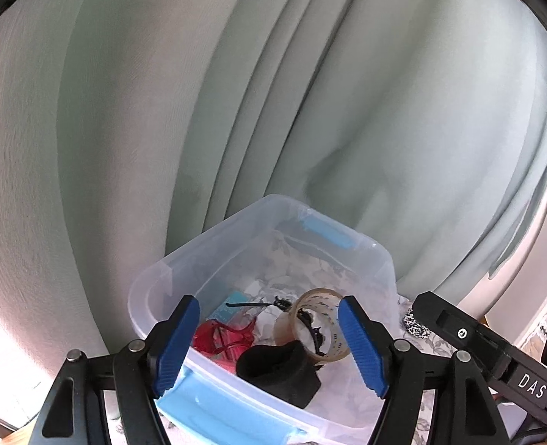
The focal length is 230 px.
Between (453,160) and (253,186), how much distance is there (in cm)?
38.9

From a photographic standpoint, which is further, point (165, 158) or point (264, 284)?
point (264, 284)

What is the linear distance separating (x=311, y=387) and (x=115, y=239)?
0.241 metres

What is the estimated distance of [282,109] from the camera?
0.320 m

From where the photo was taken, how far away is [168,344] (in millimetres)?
70

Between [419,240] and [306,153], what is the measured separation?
0.306m

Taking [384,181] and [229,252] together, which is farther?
[384,181]

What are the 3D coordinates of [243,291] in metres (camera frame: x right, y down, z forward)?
(-0.050, 0.114, 0.371)

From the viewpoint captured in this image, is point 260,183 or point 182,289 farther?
point 260,183

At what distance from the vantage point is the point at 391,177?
1.309ft

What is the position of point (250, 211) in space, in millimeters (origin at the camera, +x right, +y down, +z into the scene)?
(-29, -14, 296)

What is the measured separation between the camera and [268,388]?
15.0 cm

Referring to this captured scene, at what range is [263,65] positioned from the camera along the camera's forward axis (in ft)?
0.787

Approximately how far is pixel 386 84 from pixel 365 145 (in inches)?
4.97

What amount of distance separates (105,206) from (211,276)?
0.138 m

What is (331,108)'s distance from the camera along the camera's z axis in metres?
0.372

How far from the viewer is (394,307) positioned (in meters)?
0.229

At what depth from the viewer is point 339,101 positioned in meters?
0.362

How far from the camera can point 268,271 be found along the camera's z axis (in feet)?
1.351

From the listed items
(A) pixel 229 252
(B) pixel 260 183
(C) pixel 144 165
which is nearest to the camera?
(C) pixel 144 165

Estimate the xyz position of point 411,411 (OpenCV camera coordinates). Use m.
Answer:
(0.039, 0.050, 0.040)

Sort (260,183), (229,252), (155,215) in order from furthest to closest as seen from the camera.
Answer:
(260,183) → (229,252) → (155,215)

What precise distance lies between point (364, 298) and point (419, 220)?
9.24 inches
